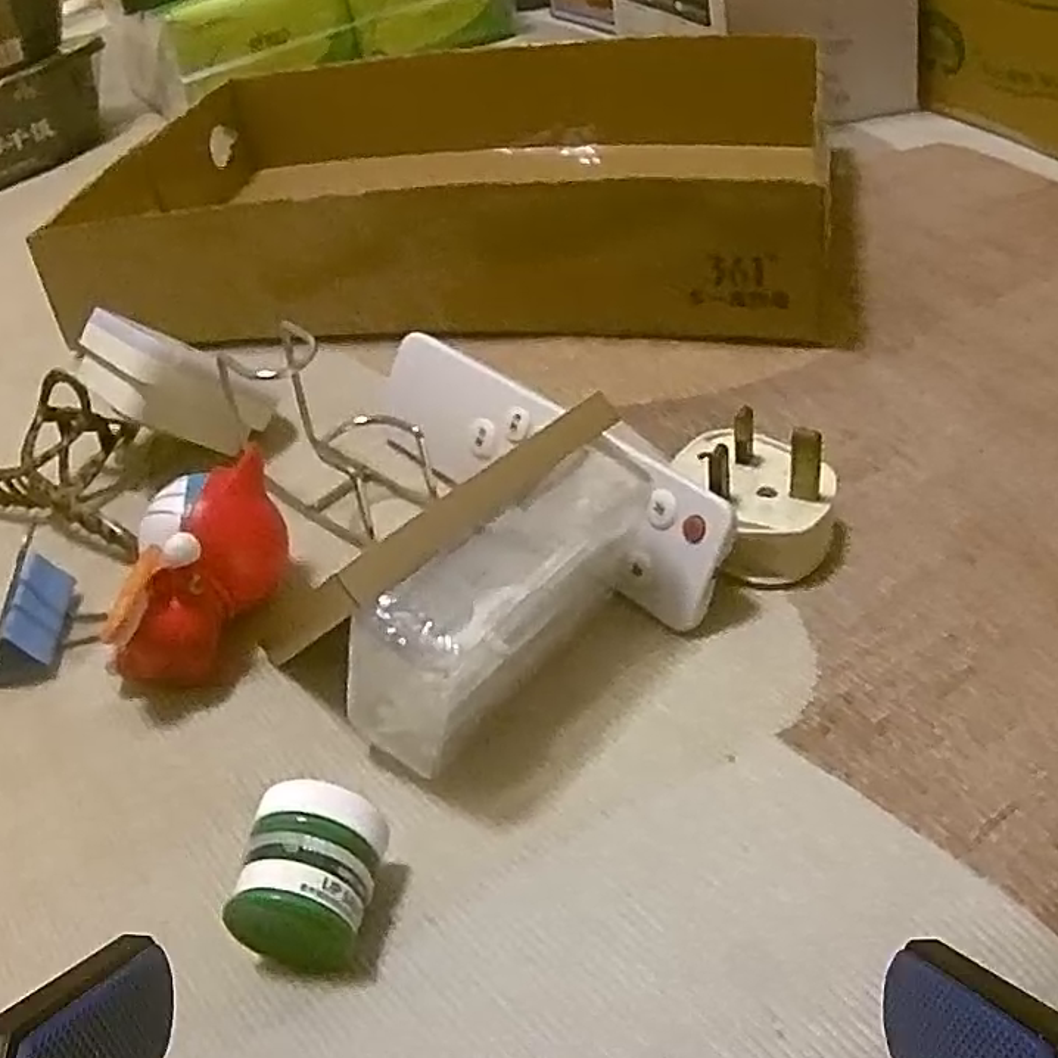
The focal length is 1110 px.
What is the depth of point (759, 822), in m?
0.251
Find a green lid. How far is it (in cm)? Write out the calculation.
Location: (296, 930)
Endpoints: (225, 902), (351, 952)
Size in the image = √((351 − 225)² + (952 − 902)²) = 136 px
Actual size ≈ 2.9 cm
Depth = focal length × actual size / size in the image = 1110 × 2.9 / 136 = 23.7 cm
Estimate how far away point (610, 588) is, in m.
0.304
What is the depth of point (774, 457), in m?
0.317
